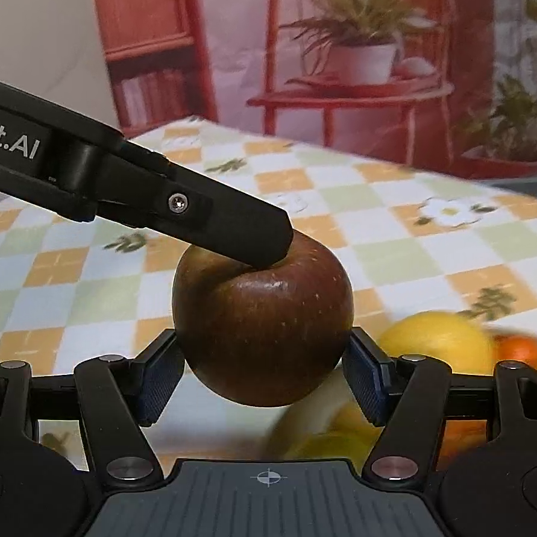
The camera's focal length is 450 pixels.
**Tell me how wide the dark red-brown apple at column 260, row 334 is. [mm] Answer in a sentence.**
To fit around the dark red-brown apple at column 260, row 334, the fingers should spread 52 millimeters.

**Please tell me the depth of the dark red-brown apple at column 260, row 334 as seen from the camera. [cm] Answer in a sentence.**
Along the camera's viewing axis, the dark red-brown apple at column 260, row 334 is 11.5 centimeters out.

